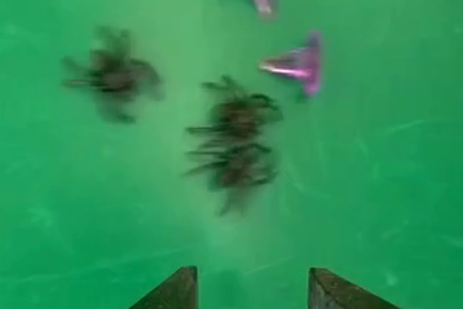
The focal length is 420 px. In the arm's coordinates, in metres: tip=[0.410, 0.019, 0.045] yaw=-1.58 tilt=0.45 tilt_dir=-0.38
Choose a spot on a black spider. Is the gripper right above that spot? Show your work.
Black spider: at (241, 164)
Spot straight below the gripper: (223, 272)
Error right in the picture ≈ 0.007 m
Error up in the picture ≈ 0.040 m
Picture right, in the arm's axes = (cos(yaw), sin(yaw)) = (cos(-1.58), sin(-1.58)) = (-0.009, -1.000)
Picture up, in the arm's axes = (-sin(yaw), cos(yaw)) = (1.000, -0.009)
Move = error right × picture right + error up × picture up = 0.007 × (-0.009, -1.000) + 0.040 × (1.000, -0.009) = (0.040, -0.007) m
New position = tip + move = (0.410, 0.019) + (0.040, -0.007) = (0.450, 0.012) m
Length of the move = √(0.040² + (-0.007)²) = 0.041 m
Lined up (within 0.02 m)? 0.041 ≥ 0.02, so no
